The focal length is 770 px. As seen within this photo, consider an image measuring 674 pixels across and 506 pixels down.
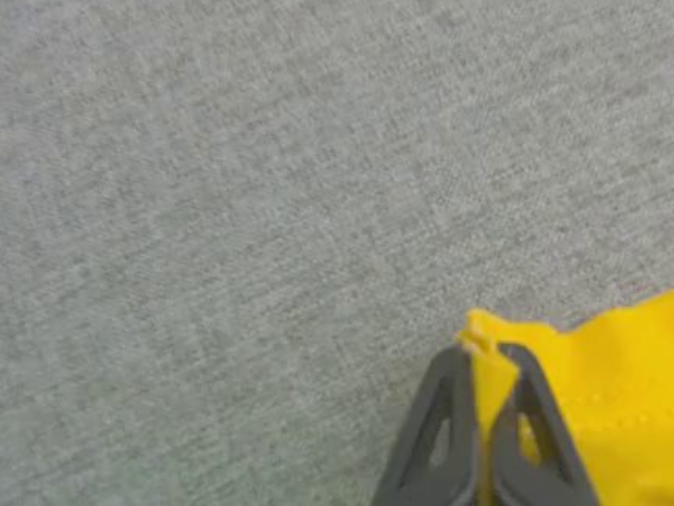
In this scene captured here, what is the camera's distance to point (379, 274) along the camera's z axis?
0.368 ft

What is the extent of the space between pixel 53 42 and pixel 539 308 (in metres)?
0.092

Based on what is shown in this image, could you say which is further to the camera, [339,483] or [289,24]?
[289,24]

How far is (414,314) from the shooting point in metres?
0.109

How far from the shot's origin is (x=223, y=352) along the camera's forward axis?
0.112 m

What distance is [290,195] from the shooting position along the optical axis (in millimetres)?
119

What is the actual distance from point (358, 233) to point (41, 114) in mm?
56

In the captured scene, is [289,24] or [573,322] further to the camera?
[289,24]

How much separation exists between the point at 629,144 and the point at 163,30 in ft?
0.259

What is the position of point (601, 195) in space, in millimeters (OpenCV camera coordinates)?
(40, -9, 111)

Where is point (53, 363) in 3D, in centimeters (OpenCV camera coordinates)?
(-4.0, 1.6, 11.5)

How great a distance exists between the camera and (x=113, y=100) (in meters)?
0.131

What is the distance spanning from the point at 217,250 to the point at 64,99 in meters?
0.039

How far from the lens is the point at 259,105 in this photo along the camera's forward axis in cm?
12.6

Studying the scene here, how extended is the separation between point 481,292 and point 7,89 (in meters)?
0.085

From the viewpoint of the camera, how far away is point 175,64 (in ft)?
0.434

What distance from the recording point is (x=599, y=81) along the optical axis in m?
0.119

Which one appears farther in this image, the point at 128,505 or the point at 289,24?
the point at 289,24

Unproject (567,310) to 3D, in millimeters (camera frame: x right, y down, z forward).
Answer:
(33, 8, 107)

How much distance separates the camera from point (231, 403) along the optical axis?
0.109 m
